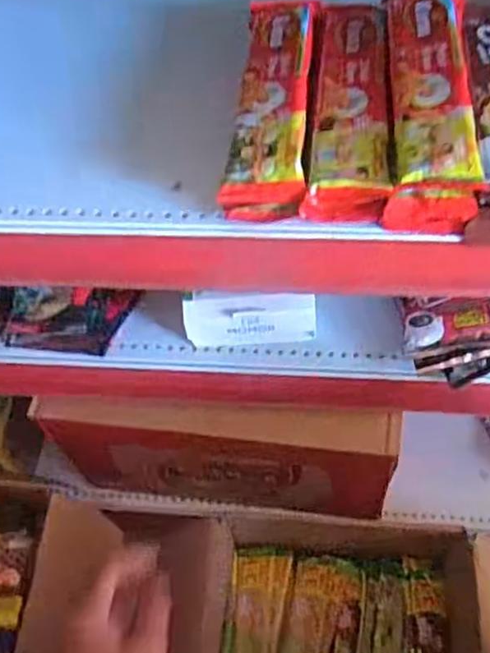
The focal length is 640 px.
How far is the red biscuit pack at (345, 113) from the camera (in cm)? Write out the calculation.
Edges: (367, 3), (343, 222)
Actual span ≈ 16.0 cm
Span in the image = √((367 - 343)² + (222 - 3)²) = 220 px
Distance from the camera = focal length × actual span / span in the image = 640 × 16.0 / 220 = 46.5 cm
